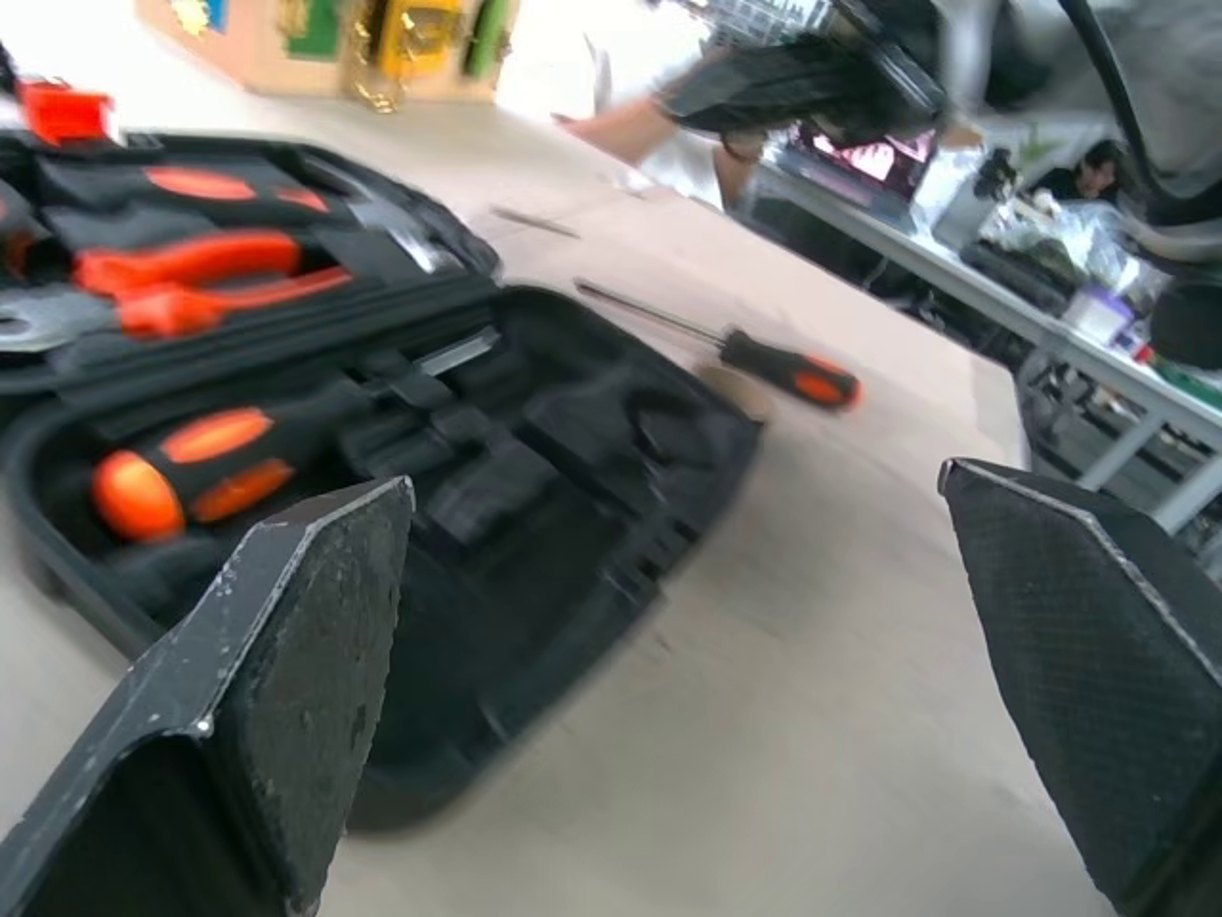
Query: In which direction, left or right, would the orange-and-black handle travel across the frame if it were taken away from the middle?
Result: left
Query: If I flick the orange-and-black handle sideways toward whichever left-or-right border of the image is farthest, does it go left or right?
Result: right
